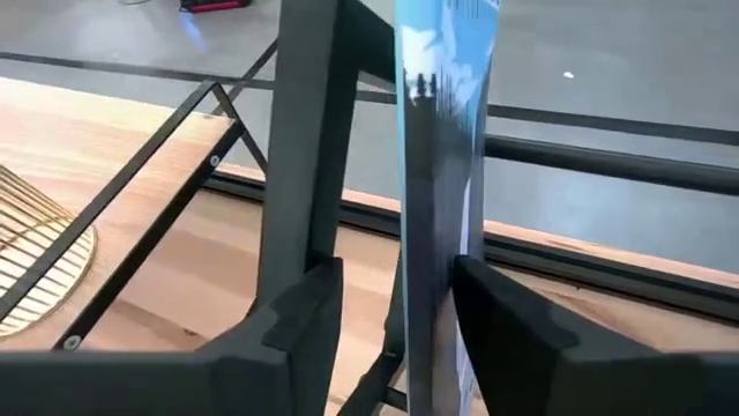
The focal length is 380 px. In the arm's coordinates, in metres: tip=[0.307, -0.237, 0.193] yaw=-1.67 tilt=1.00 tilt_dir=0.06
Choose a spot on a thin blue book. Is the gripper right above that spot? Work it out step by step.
Thin blue book: at (445, 173)
Going straight down, the gripper lands at: (450, 394)
Gap right in the image ≈ 0.015 m
Gap up in the image ≈ 0.009 m
Image right, in the arm's axes = (cos(yaw), sin(yaw)) = (cos(-1.67), sin(-1.67)) = (-0.099, -0.995)
Image up, in the arm's axes = (-sin(yaw), cos(yaw)) = (0.995, -0.099)
Move = gap right * image right + gap up * image up = 0.015 * (-0.099, -0.995) + 0.009 * (0.995, -0.099) = (0.007, -0.016) m
Target = tip + move = (0.307, -0.237) + (0.007, -0.016) = (0.314, -0.253) m
Distance to move = sqrt(0.007^2 + (-0.016)^2) = 0.017 m
Lined up (within 0.02 m)? 0.017 < 0.02, so yes
